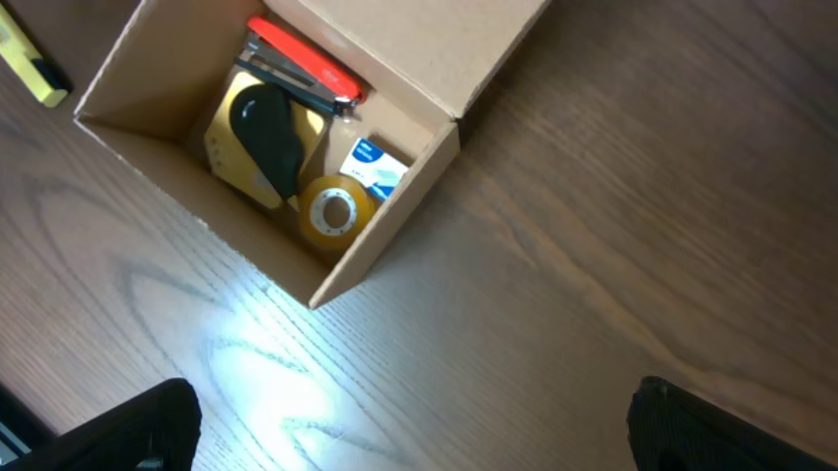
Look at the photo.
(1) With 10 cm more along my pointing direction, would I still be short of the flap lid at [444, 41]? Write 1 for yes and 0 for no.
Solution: 1
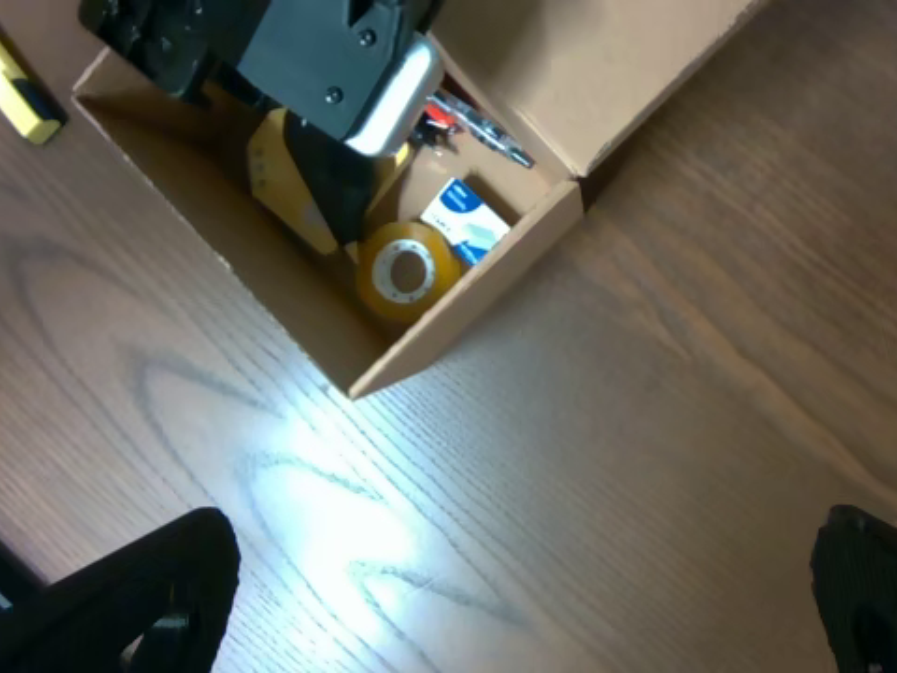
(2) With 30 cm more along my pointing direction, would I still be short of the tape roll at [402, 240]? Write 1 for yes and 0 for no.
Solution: 0
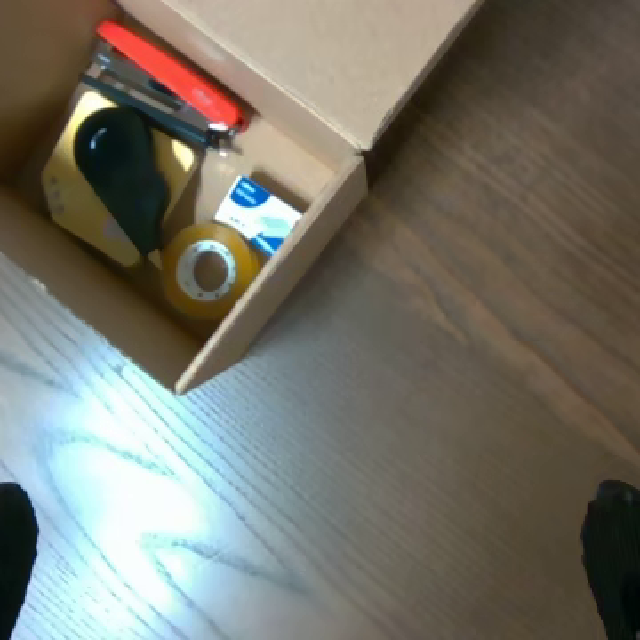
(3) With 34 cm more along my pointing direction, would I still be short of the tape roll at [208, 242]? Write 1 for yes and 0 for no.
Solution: 0
